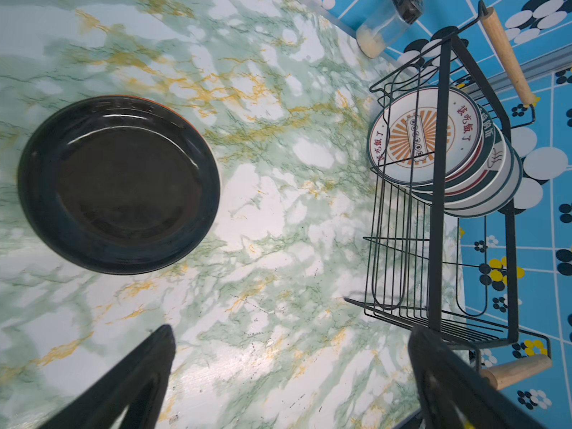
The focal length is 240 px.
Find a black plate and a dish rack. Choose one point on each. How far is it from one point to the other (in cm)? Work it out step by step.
Black plate: pixel (119, 182), depth: about 23.3 cm
Dish rack: pixel (407, 264), depth: about 52.8 cm
Gap in the image plane: about 45.4 cm
Depth gap = 52.8 - 23.3 = 29.5 cm
Distance = sqrt(gap in the image plane^2 + depth gap^2) = sqrt(45.4^2 + 29.5^2) = 54.1 cm
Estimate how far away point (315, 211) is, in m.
0.389
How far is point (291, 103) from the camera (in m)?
0.378
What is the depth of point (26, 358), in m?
0.195
